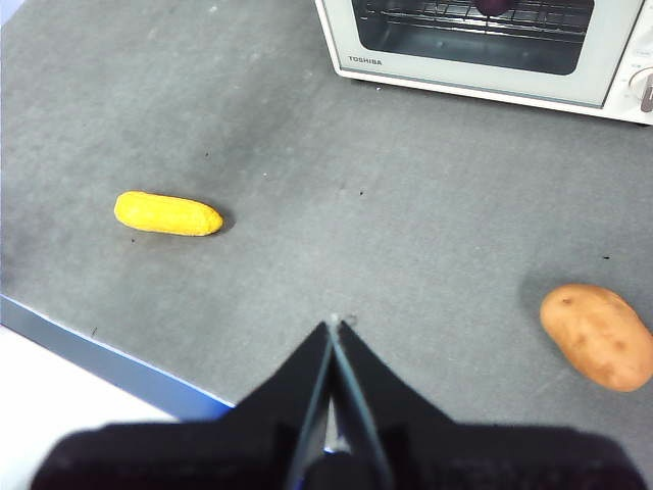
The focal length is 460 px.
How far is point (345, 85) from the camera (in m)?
0.592
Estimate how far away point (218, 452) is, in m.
0.053
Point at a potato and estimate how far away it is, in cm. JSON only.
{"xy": [595, 327], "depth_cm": 35.3}
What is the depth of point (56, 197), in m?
0.610
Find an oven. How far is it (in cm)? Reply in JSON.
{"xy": [563, 55], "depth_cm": 42.6}
